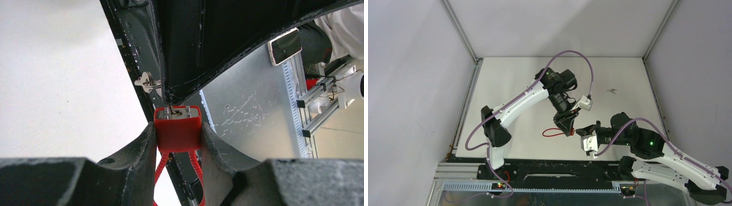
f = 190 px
Measured from the camera, the key blade @ (170, 109) is 13.2 cm away.
The distance separating pixel (140, 198) and the key blade @ (170, 109) is roughly 6.8 cm.
Comparing the red padlock @ (178, 132) with pixel (122, 118), the nearer to the camera is the red padlock @ (178, 132).
The direct distance between the red padlock @ (178, 132) and pixel (150, 173) works out to 4.1 cm.
In this photo, of pixel (170, 97) and pixel (76, 44), the one closer to the camera is pixel (170, 97).
From the viewpoint of this photo, pixel (150, 173) is 9.3 cm away.
The distance between the lens and pixel (121, 151) is 8.7 cm.
The camera depth at pixel (140, 198) is 7.3 cm.
